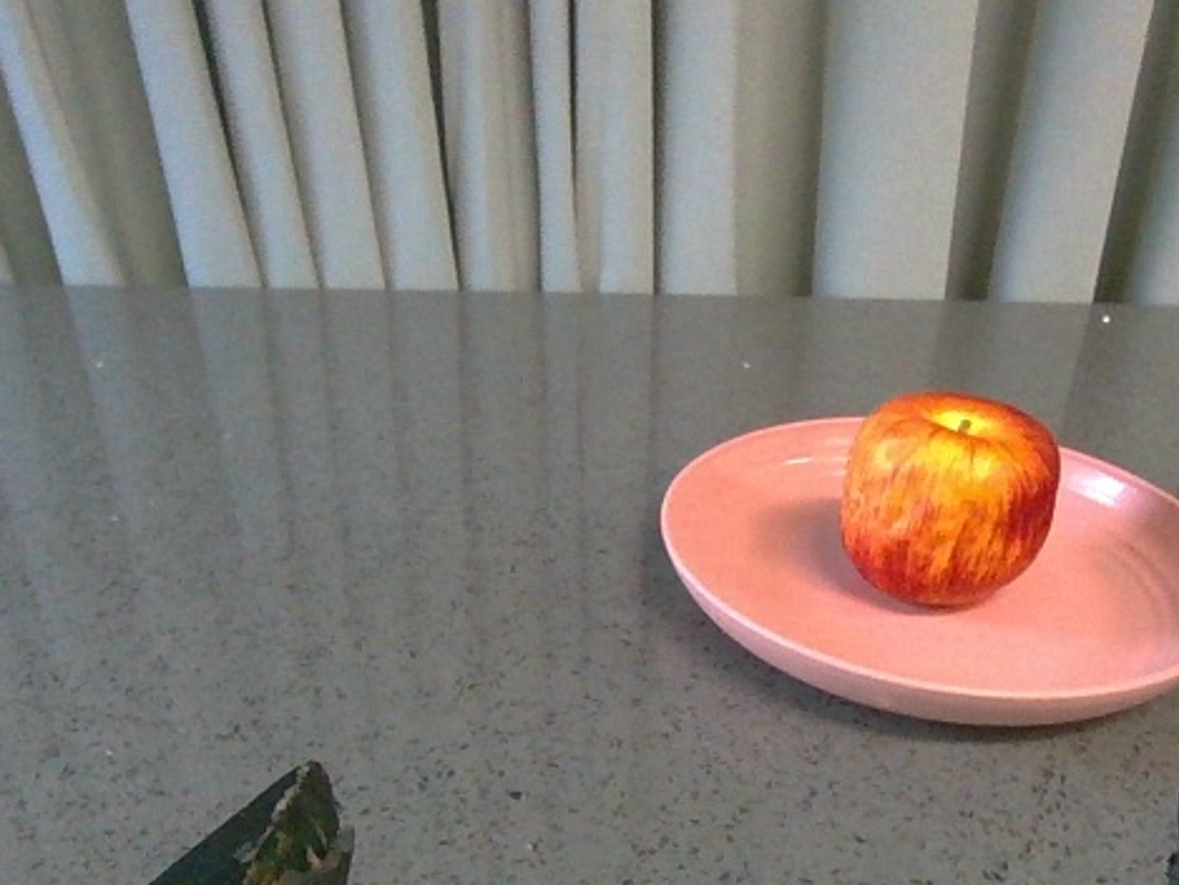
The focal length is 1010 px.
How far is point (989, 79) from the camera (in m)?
0.658
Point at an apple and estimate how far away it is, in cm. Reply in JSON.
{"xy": [948, 489], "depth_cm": 30.7}
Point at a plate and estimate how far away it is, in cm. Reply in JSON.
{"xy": [1129, 602], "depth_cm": 34.9}
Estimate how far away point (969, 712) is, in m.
0.272
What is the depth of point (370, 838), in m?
0.252
